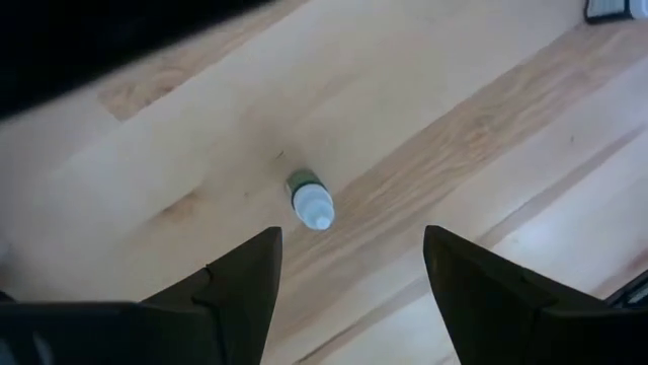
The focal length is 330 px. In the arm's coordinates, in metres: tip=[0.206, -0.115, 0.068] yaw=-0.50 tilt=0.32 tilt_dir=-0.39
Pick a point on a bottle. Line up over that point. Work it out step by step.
Bottle: pixel (311, 199)
Where the gripper would land: (320, 201)
Gap right in the picture ≈ -0.004 m
Gap up in the picture ≈ 0.000 m
Picture right, in the arm's axes = (cos(yaw), sin(yaw)) = (cos(-0.50), sin(-0.50)) = (0.878, -0.479)
Picture up, in the arm's axes = (-sin(yaw), cos(yaw)) = (0.479, 0.878)
Move = gap right × picture right + gap up × picture up = -0.004 × (0.878, -0.479) + 0.000 × (0.479, 0.878) = (-0.004, 0.002) m
Target = tip + move = (0.206, -0.115) + (-0.004, 0.002) = (0.202, -0.113) m
Length of the move = √((-0.004)² + 0.002²) = 0.004 m
Already lined up (within 0.02 m)? 0.004 < 0.02, so yes
